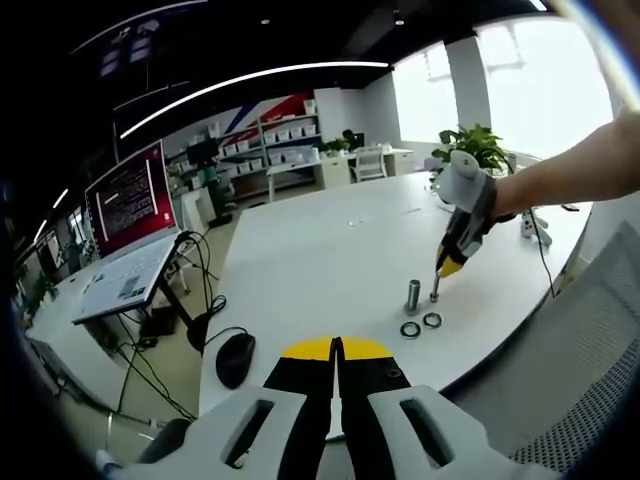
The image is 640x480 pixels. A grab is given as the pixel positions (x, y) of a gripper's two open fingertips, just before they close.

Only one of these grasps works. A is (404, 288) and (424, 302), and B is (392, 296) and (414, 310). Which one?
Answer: A

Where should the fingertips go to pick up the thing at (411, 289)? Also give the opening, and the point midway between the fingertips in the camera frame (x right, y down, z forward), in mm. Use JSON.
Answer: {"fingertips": [[402, 295], [424, 296]], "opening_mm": 40, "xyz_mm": [141, 93, 345]}

